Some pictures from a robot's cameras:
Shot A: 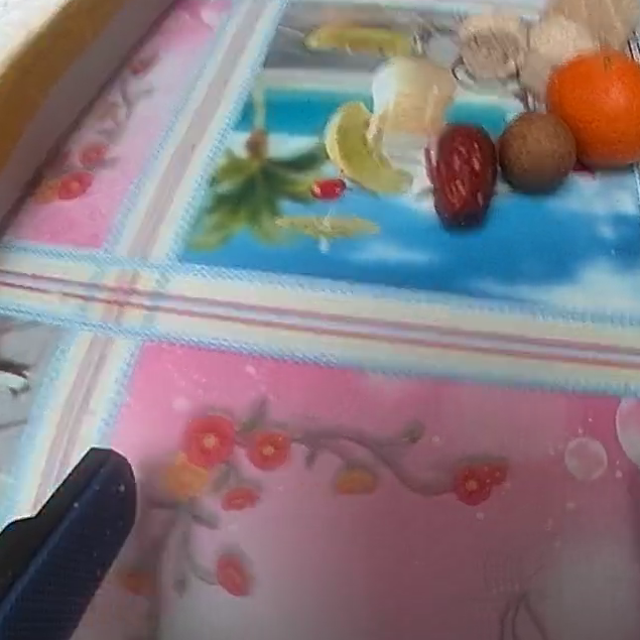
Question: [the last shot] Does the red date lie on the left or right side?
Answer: right

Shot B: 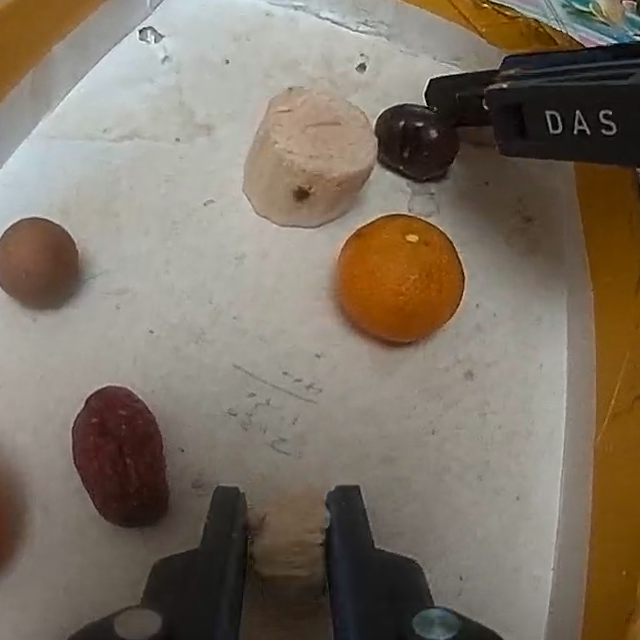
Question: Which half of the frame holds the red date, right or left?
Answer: left

